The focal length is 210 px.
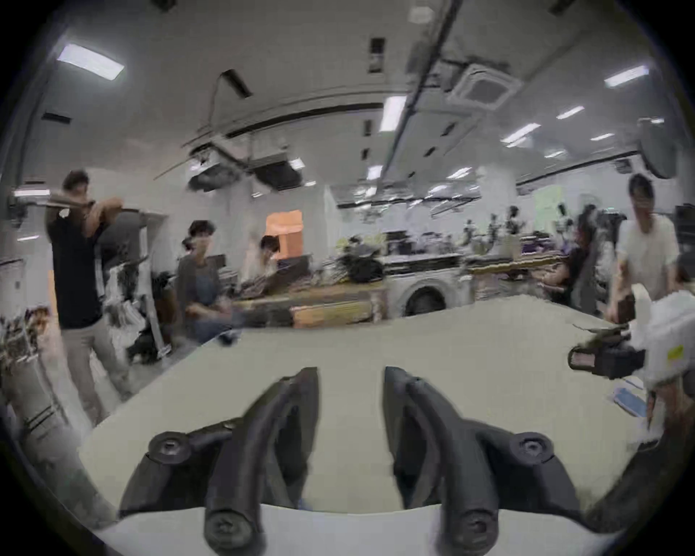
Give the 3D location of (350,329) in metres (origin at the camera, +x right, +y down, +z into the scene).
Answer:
(0.013, 0.261, 1.048)

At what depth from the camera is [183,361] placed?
2.294 ft

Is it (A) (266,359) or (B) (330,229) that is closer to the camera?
(A) (266,359)

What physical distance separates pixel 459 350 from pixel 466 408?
0.30 m

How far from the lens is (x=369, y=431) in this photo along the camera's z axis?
37.9 cm

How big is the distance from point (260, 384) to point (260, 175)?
547.0 centimetres

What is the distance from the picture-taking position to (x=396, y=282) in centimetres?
139.4

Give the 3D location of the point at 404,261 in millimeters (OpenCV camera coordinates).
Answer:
(391, -120, 1392)

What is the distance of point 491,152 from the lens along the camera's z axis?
472.8 centimetres

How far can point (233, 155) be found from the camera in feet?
11.53

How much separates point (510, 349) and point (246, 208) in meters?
6.53

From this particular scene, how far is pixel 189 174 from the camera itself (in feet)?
13.56

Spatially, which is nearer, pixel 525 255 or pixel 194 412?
pixel 194 412

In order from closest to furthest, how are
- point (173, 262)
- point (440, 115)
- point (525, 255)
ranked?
point (525, 255) < point (173, 262) < point (440, 115)

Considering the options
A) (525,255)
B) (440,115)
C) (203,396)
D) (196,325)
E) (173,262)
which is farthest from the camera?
(440,115)

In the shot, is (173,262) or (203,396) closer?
(203,396)

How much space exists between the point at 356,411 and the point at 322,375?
0.703 ft

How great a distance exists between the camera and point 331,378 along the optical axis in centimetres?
61.1

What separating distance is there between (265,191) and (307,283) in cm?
563.8

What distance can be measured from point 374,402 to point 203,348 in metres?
0.90

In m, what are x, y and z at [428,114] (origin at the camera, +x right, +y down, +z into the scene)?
(2.586, -5.295, 4.934)

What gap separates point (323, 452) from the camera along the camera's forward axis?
1.068 feet

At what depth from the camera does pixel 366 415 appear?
0.43 meters
